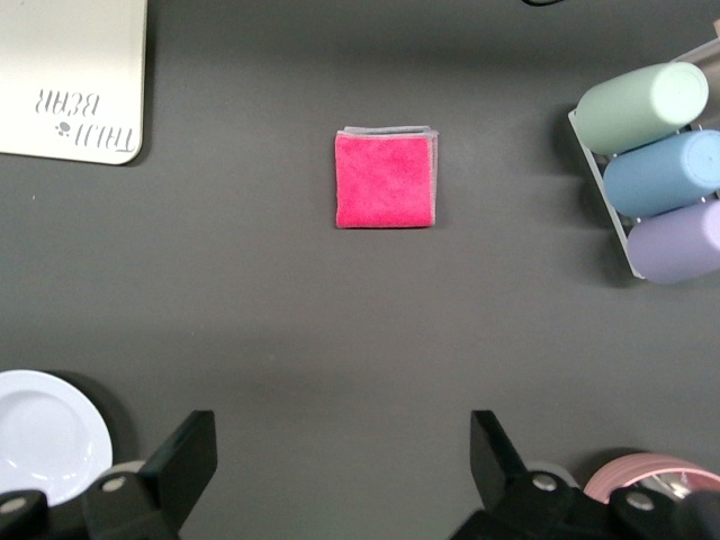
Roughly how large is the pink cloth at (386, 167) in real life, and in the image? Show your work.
Physical span ≈ 12.1 cm
Endpoints: (386, 127), (386, 227)
Span in the image = 227 − 127 = 100 px
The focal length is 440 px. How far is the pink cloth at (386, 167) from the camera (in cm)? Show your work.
Distance = focal length × physical span ÷ span in the image = 440 × 12.1 ÷ 100 = 53.2 cm
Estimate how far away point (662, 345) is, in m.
0.550
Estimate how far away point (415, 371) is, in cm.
57.3
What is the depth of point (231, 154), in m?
0.551
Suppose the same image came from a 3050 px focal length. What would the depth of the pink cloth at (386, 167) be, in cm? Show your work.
Distance = focal length × physical span ÷ span in the image = 3050 × 12.1 ÷ 100 = 369.1 cm
